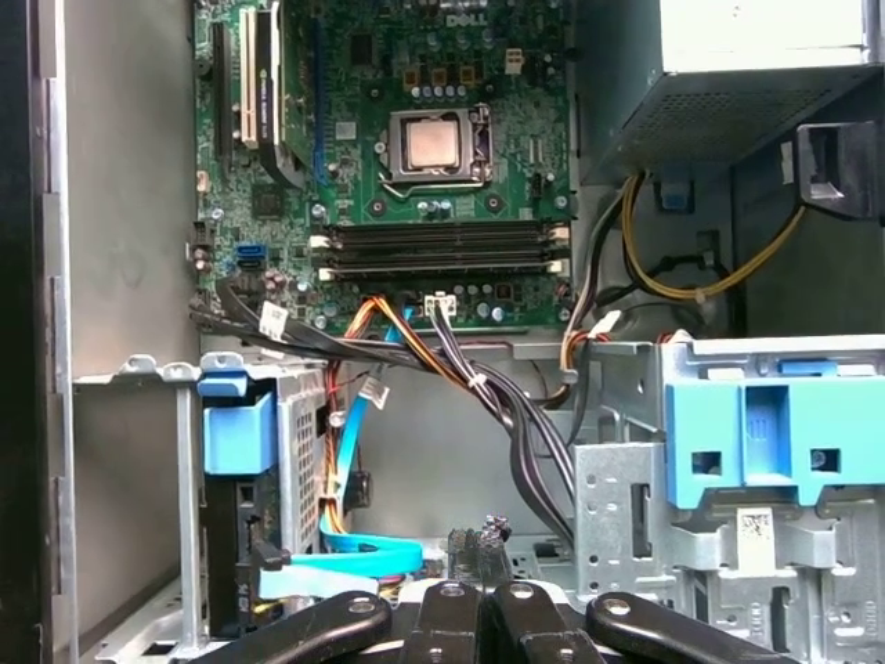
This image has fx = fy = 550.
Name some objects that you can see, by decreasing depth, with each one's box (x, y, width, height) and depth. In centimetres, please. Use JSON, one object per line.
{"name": "green expansion card", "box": [191, 0, 380, 333], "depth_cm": 35.1}
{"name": "silver computer processor", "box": [379, 105, 113, 80], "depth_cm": 35.1}
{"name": "yellow cable", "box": [560, 329, 26, 42], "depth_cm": 33.3}
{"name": "orange wire", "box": [324, 299, 52, 234], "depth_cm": 31.5}
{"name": "yellow cable", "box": [376, 299, 90, 88], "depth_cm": 30.2}
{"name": "yellow cable", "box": [622, 176, 184, 124], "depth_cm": 28.8}
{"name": "blue plastic drive bracket", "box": [198, 372, 80, 104], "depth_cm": 21.5}
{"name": "blue plastic drive bracket", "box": [665, 362, 220, 147], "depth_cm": 19.6}
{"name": "blue flat cable", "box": [292, 326, 131, 252], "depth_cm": 18.6}

